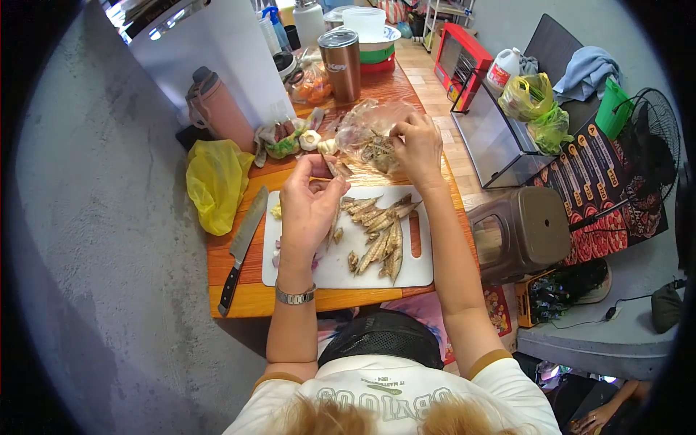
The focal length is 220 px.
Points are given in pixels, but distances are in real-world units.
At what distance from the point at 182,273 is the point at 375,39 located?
78.8 cm

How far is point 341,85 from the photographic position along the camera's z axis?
0.469 m

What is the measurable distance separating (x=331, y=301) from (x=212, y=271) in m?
0.272

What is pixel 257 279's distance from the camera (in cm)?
40.9

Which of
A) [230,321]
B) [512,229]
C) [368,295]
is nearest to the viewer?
[368,295]

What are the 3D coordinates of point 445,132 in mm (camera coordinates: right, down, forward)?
(611, -566, 1300)

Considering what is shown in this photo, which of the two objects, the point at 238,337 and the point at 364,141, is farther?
the point at 238,337

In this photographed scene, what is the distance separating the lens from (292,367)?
0.977 feet

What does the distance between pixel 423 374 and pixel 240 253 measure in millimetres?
402

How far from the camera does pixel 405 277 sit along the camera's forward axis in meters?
0.384

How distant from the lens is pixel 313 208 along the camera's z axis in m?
0.265

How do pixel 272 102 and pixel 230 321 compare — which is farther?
pixel 230 321

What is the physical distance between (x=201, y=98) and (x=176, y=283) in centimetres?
33.8

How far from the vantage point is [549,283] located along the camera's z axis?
31.92 inches

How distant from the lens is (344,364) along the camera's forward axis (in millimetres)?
307

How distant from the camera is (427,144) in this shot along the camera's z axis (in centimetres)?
33.2

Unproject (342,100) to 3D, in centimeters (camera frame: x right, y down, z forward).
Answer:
(-2.5, -30.3, 51.3)

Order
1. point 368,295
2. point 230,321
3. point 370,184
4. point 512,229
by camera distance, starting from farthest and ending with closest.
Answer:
point 512,229 → point 230,321 → point 370,184 → point 368,295

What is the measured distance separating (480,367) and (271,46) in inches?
32.64

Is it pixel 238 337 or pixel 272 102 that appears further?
pixel 238 337

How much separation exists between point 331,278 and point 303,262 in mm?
142

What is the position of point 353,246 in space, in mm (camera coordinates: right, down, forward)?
(2, 50, 409)

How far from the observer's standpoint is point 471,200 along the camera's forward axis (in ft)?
3.791
